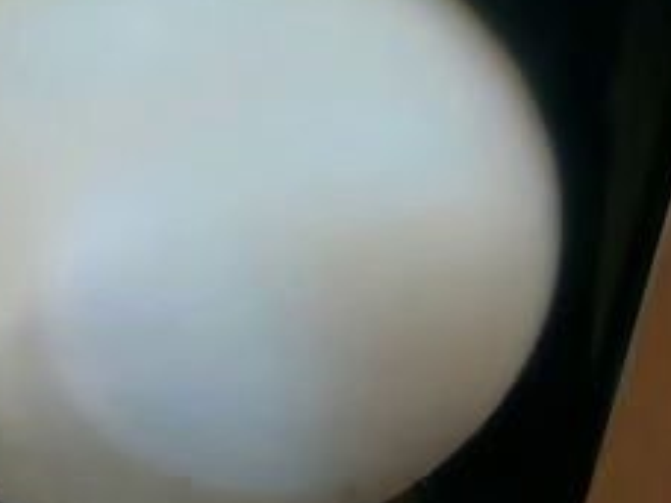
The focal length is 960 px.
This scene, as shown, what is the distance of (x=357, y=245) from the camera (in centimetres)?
7.1

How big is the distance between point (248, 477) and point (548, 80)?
1.52 inches

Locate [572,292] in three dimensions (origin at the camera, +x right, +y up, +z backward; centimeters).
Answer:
(1.8, -0.3, -7.6)

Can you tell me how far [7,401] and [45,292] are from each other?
11 mm

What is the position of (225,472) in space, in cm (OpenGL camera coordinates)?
(-0.9, -1.8, -7.8)

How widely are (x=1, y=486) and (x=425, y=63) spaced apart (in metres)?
0.05

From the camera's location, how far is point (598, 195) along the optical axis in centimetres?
7.3

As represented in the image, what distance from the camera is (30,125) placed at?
0.210 ft

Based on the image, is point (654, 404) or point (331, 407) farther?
point (654, 404)

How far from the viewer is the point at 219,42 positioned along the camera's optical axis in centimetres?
6.4

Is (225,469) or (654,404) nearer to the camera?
(225,469)

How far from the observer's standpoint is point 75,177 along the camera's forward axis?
0.07 metres

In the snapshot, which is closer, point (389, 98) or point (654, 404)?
point (389, 98)

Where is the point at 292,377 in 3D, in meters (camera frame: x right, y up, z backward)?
(-0.004, -0.010, -0.075)

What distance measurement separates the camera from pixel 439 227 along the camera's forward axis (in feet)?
0.23

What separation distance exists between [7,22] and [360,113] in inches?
0.97

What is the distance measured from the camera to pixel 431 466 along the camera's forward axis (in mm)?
81

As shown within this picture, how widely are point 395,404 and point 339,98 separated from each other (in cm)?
2.5

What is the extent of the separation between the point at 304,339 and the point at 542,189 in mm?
21

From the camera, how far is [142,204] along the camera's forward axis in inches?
2.64

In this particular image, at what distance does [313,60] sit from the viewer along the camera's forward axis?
2.57 inches
